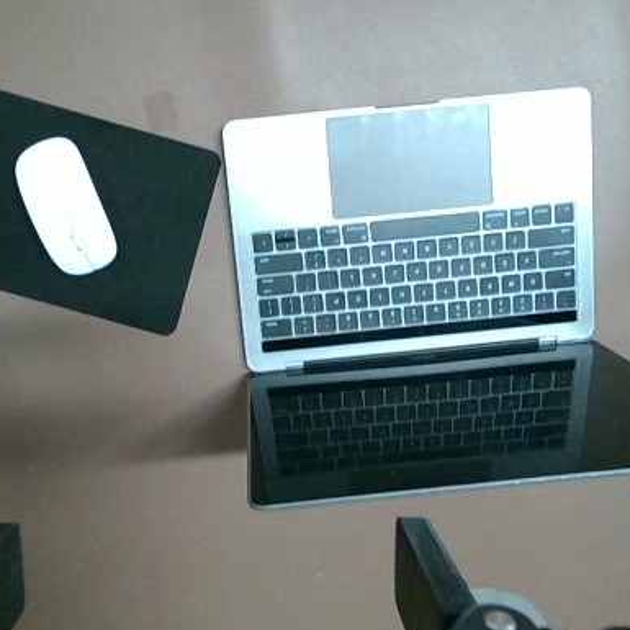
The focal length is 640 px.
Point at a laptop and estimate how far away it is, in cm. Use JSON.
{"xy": [408, 234], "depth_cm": 53.0}
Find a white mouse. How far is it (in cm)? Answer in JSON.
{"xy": [59, 197], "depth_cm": 50.7}
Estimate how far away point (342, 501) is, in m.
0.356
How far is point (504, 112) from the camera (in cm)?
51.6
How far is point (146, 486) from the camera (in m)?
0.566
